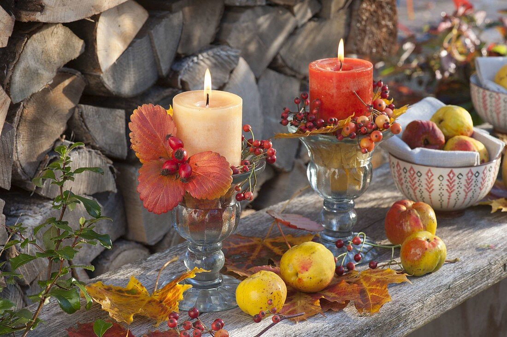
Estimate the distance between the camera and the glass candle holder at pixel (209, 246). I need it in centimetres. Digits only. 96.0
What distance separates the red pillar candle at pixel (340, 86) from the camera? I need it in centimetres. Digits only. 99.5
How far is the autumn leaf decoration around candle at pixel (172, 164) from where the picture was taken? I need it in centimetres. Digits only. 88.4
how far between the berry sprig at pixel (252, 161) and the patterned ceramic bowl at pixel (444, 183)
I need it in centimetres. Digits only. 32.2
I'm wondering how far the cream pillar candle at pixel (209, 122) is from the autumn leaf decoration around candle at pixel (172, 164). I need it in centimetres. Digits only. 5.8
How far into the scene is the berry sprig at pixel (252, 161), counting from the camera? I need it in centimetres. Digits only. 94.3
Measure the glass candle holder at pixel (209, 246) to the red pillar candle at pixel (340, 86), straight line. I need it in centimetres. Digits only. 23.5
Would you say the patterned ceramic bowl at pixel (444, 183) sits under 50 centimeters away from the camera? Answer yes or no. no
